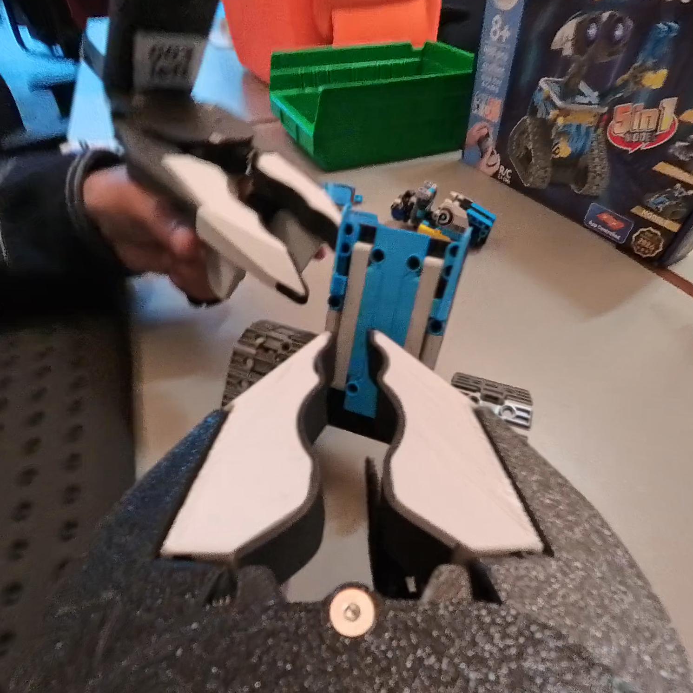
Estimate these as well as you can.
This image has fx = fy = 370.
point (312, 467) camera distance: 7.7 cm
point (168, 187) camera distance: 18.7 cm
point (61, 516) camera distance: 20.0 cm
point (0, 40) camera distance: 372.7 cm
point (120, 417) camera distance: 25.4 cm
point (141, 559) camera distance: 6.1 cm
